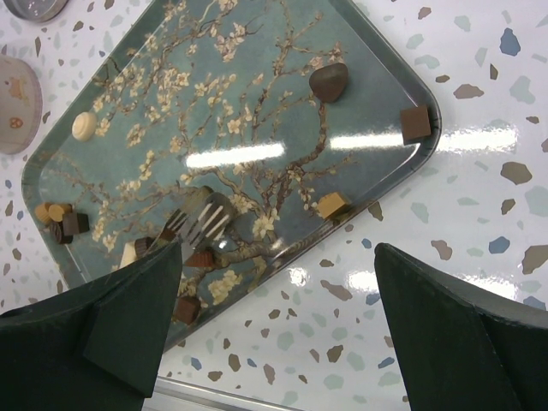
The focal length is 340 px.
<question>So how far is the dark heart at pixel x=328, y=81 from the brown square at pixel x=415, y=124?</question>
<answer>0.078 m</answer>
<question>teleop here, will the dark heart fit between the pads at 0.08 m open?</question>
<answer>Yep</answer>
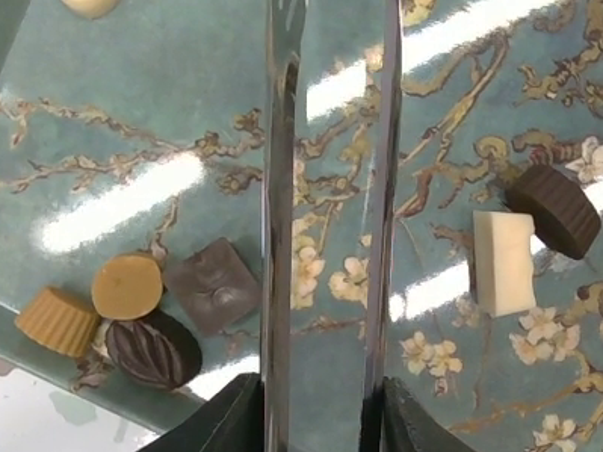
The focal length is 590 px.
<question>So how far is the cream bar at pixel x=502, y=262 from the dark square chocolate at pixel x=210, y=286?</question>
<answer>0.100 m</answer>
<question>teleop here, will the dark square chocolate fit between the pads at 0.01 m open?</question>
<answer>Nope</answer>
